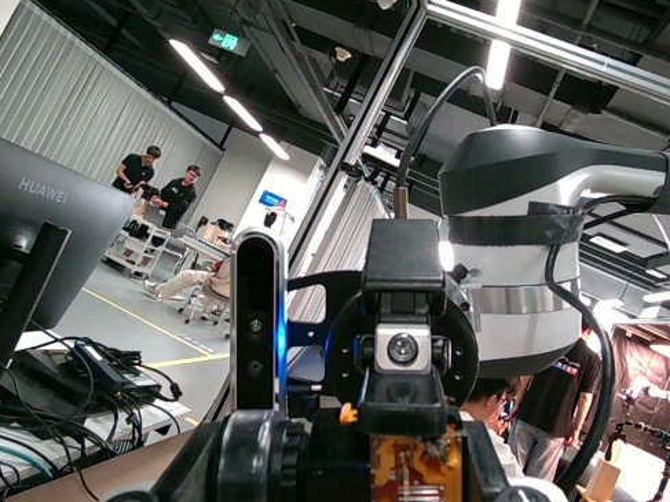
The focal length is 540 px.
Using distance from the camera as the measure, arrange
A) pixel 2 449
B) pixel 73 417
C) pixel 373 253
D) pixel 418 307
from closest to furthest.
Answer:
pixel 418 307 < pixel 373 253 < pixel 2 449 < pixel 73 417

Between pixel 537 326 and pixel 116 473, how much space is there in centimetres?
81.3

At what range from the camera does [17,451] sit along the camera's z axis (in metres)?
0.833

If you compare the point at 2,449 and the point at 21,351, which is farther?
the point at 21,351

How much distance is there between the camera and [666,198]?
15.97 inches

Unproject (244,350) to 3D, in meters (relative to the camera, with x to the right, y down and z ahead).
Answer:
(-0.035, 0.038, 0.210)

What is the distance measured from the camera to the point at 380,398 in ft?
0.449

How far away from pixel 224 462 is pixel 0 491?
0.800 m

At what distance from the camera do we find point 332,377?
0.220 m

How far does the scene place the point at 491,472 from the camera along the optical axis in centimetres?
12.3

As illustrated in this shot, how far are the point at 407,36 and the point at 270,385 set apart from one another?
1.233 meters

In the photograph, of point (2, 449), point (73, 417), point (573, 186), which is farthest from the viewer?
point (73, 417)

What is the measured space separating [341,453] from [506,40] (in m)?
1.353

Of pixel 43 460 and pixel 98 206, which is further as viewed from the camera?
pixel 98 206

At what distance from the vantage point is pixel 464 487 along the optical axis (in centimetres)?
13.7

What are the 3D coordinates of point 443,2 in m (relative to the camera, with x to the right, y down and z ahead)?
(0.270, -0.618, 1.291)

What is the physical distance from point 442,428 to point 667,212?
1.270 feet

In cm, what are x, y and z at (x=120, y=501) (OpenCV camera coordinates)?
(-4.5, 5.3, 11.6)

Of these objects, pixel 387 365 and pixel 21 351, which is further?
pixel 21 351

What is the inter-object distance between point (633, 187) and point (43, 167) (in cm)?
83.8

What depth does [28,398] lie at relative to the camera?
0.955 metres

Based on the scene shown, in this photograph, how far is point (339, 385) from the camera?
218 millimetres

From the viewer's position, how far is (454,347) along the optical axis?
194 mm
